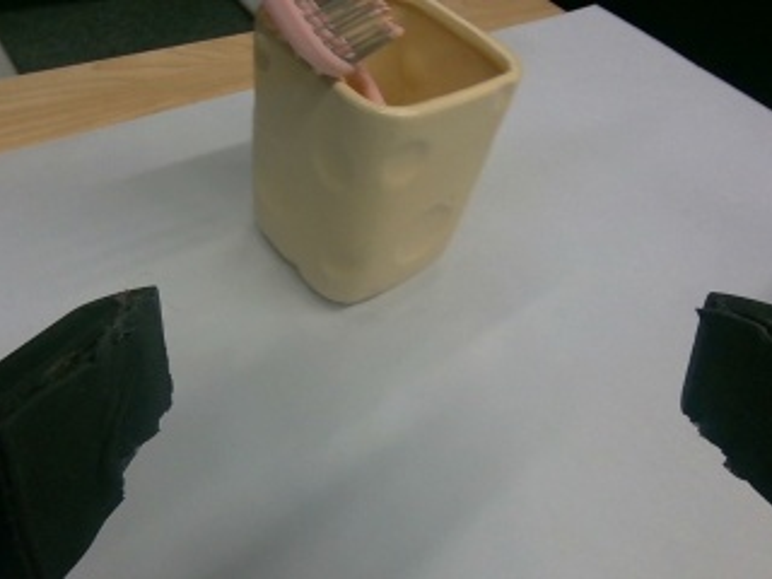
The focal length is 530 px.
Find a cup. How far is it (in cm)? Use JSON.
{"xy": [377, 182], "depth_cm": 18.4}
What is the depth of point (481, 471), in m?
0.21
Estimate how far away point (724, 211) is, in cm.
36.1
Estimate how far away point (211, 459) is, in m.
0.20
